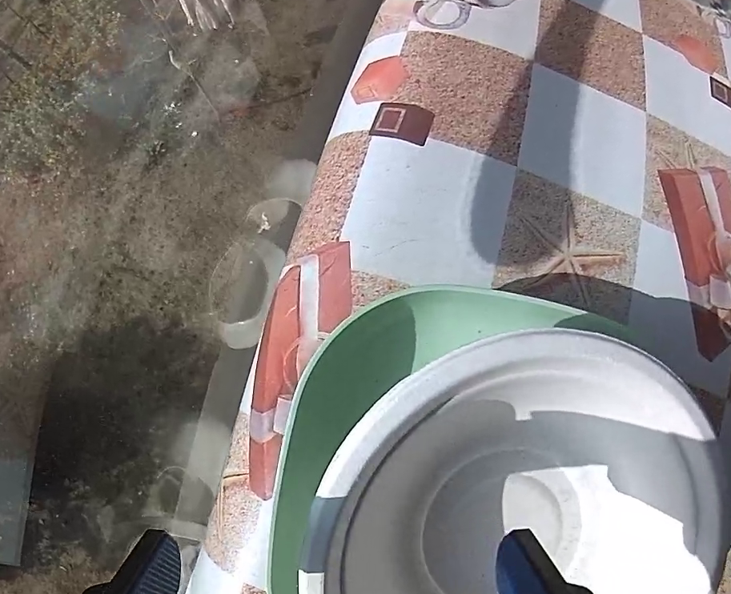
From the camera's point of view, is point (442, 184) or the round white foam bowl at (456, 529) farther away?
The farther one is point (442, 184).
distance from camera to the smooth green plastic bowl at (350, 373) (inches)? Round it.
6in, roughly.
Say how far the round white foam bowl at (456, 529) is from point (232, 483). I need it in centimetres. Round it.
Around 10cm.
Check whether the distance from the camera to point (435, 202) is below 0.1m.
no
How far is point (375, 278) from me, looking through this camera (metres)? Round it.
It's roughly 0.20m from the lens.
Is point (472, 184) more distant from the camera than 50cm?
no
